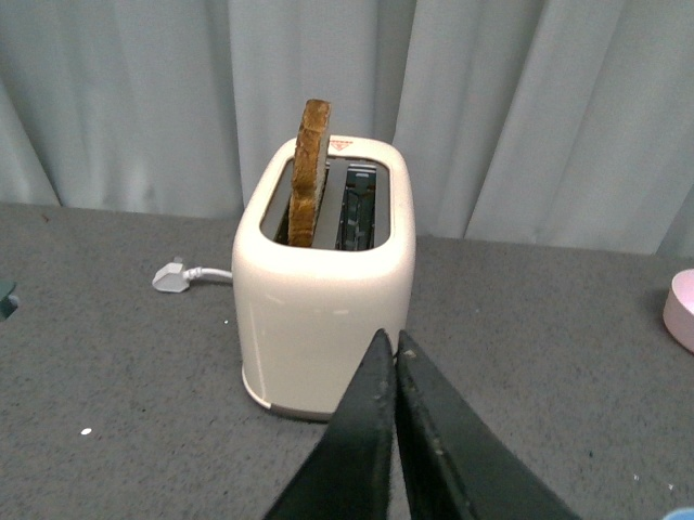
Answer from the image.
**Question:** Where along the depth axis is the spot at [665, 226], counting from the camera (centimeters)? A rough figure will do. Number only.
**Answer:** 56

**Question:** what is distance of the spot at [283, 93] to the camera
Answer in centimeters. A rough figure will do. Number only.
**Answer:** 50

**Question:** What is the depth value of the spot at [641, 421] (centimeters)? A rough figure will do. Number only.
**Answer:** 38

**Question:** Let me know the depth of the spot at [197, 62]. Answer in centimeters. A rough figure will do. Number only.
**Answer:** 49

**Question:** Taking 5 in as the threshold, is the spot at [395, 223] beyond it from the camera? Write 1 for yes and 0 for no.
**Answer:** 1

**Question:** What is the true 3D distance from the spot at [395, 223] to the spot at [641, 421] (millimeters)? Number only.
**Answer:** 289

